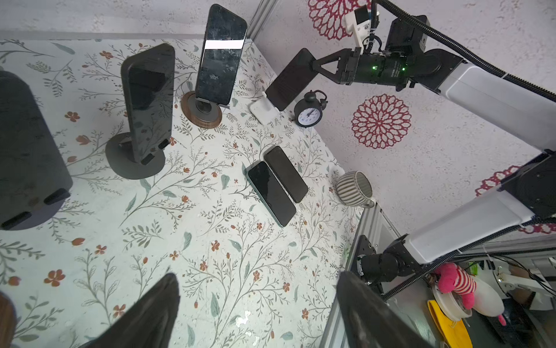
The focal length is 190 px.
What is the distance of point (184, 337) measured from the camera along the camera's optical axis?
0.27 meters

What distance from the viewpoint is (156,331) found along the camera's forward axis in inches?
2.94

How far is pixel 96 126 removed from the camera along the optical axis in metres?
0.31

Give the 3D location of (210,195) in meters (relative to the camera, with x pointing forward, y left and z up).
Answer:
(0.377, 0.098, -0.042)

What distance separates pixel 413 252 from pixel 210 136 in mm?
517

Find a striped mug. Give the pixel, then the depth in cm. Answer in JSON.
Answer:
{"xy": [355, 188], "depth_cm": 57.7}

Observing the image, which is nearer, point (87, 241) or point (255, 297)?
point (87, 241)

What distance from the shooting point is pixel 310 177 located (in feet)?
1.93

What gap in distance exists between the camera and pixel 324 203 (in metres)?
0.57

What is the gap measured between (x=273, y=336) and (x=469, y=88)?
0.54 metres

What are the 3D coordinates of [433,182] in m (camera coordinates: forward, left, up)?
(0.635, -0.564, -0.032)

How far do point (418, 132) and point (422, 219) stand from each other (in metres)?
0.30

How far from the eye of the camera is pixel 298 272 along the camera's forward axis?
0.42 meters

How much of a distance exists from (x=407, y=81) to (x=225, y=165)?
16.59 inches

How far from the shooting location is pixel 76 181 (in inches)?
10.65

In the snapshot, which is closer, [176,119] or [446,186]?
[176,119]

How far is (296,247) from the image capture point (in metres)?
0.45

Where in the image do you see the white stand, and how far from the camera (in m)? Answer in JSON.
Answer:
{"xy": [264, 109], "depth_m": 0.573}

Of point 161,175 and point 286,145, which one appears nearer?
point 161,175
